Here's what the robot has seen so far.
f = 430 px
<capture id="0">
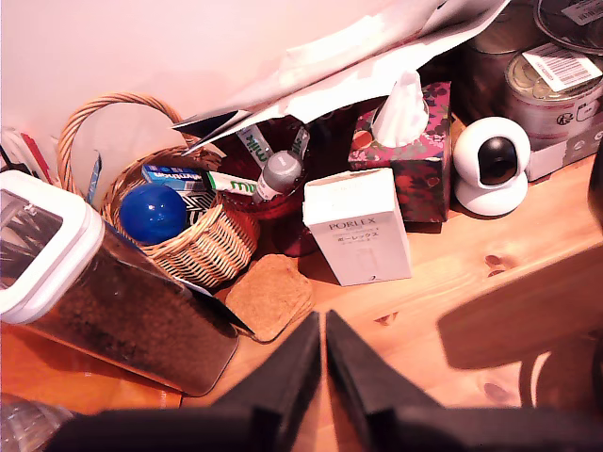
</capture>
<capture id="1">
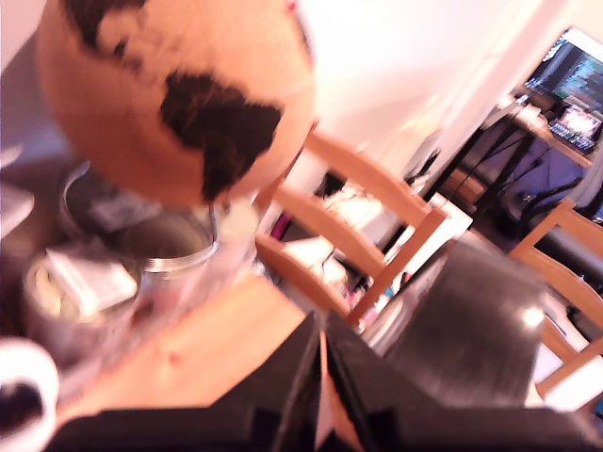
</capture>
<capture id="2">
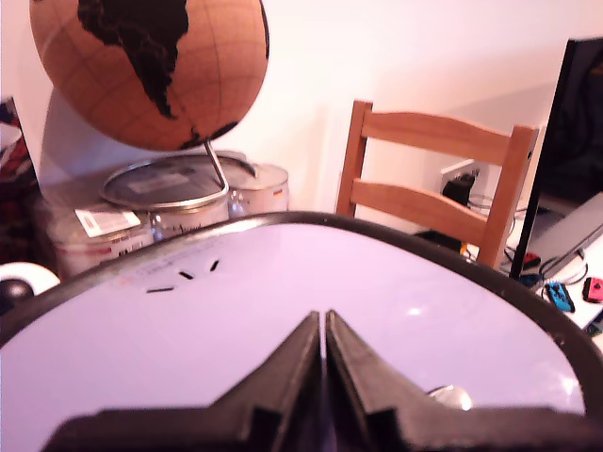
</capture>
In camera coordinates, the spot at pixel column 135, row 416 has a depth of 58 mm.
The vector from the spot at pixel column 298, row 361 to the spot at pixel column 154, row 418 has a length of 45 mm.
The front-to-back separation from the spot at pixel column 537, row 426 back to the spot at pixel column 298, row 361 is 44 mm.
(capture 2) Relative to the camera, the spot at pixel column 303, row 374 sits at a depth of 93 mm.
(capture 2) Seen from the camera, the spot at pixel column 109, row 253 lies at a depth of 426 mm.
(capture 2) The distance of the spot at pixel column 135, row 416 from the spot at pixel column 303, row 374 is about 43 mm.
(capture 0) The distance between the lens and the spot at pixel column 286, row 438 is 78 mm.
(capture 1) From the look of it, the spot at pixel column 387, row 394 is 82 mm from the camera.
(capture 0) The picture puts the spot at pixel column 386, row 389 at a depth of 84 mm.
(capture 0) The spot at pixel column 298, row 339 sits 109 mm from the camera.
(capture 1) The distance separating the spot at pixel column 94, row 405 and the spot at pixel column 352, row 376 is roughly 434 mm.
